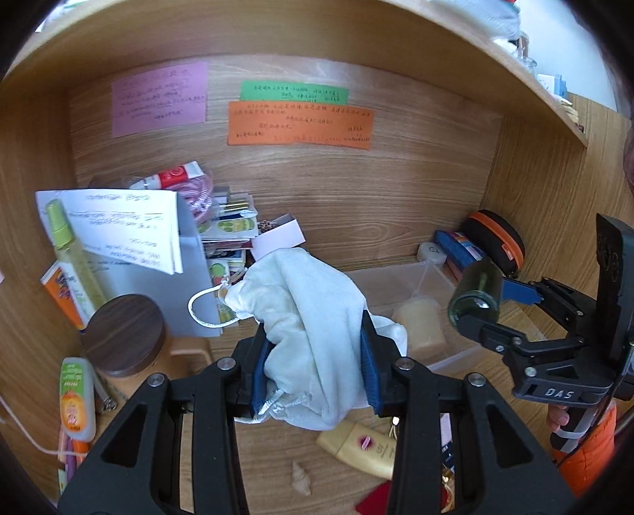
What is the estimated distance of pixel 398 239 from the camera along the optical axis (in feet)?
1.528

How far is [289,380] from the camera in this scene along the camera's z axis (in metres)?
0.081

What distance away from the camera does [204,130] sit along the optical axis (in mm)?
267

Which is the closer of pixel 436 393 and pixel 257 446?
pixel 436 393

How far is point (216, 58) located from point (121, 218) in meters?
0.228

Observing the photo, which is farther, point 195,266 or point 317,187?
point 317,187

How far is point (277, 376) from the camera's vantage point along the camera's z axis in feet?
0.268

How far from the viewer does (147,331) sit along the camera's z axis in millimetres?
157

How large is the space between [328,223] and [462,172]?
30.1cm

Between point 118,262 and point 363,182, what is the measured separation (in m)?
0.368

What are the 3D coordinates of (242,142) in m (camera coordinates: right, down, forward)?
(-0.100, -0.155, 0.293)

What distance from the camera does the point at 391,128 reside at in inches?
13.08

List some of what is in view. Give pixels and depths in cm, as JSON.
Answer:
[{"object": "wooden desk", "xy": [277, 456], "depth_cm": 17.9}, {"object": "crumpled white cloth pouch", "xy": [313, 313], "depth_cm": 9.7}]

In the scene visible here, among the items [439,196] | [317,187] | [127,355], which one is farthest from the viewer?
[439,196]

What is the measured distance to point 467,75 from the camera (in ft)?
0.765

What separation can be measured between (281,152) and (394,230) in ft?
0.841

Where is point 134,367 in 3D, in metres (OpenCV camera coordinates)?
(-0.137, 0.083, 0.131)

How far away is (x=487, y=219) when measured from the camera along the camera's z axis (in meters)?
0.401
